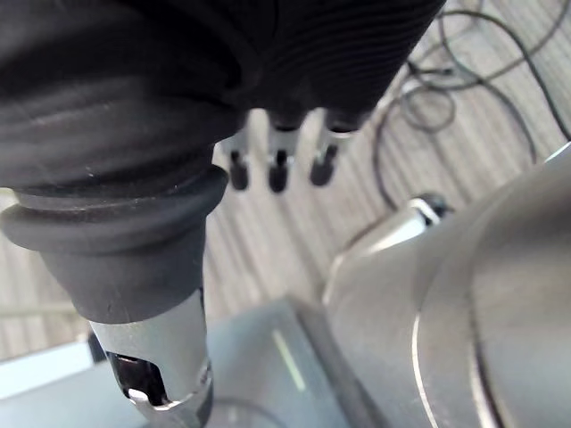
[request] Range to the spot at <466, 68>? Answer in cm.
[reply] About 49.9 centimetres.
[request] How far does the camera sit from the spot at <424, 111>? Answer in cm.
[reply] I'd say 52.3 centimetres.
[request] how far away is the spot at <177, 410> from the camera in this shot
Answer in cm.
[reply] It's 10.6 centimetres away.
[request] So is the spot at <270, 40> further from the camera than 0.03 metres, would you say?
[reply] yes
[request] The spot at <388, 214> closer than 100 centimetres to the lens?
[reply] yes
